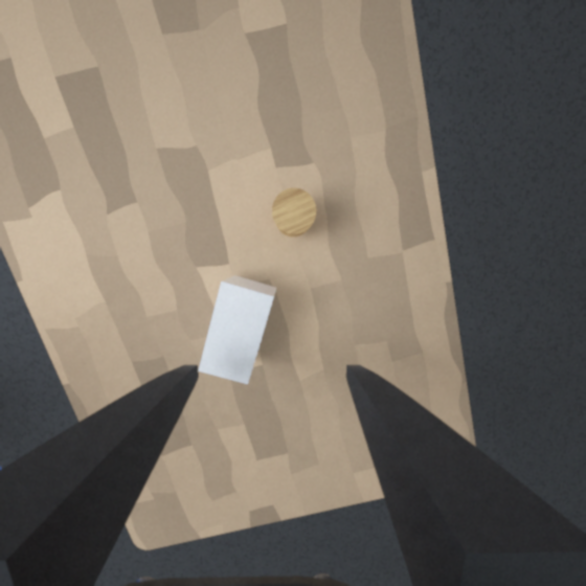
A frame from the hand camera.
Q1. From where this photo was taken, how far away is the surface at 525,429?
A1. 0.250 metres

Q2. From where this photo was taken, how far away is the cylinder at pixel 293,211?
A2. 0.170 metres

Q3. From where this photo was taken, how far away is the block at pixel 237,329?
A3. 0.183 metres

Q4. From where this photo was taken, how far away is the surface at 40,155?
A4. 0.202 metres

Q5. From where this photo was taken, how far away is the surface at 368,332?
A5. 0.230 metres

